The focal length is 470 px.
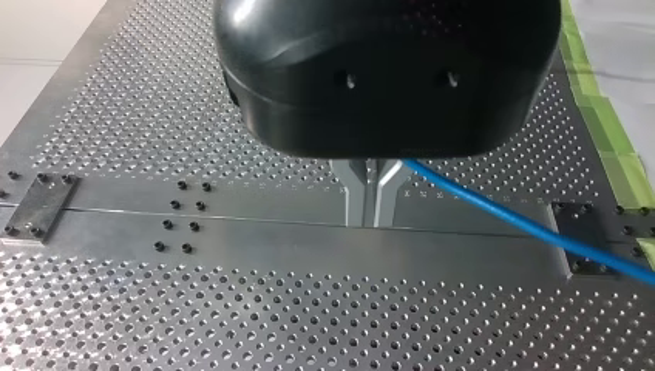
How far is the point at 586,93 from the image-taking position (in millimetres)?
704

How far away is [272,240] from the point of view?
0.53 m

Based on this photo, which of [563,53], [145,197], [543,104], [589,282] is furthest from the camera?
[563,53]

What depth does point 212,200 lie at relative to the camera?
56.4 centimetres

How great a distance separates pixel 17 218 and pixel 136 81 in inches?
10.72

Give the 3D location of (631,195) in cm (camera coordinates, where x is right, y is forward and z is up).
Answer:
(36.5, 57.7, 0.5)

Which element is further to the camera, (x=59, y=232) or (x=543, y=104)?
(x=543, y=104)

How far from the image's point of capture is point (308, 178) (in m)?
0.59

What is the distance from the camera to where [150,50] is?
29.95 inches

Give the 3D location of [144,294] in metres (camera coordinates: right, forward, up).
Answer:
(-0.194, 0.484, -0.097)

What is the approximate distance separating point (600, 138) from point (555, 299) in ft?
0.91

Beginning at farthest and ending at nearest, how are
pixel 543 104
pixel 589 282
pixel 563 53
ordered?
1. pixel 563 53
2. pixel 543 104
3. pixel 589 282

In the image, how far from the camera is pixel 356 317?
47.1cm

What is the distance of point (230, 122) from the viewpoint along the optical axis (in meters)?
0.65

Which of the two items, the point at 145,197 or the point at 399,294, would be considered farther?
the point at 145,197

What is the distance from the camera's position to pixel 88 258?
0.51 metres

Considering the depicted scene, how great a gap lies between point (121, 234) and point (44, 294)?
0.10 metres

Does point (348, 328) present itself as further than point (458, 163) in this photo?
No

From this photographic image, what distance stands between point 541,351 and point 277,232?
0.974 feet

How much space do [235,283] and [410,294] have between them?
183mm

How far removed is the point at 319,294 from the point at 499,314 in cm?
18.4

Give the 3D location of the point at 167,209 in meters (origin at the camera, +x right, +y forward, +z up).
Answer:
(-0.195, 0.555, -0.011)

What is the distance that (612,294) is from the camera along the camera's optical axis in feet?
1.61
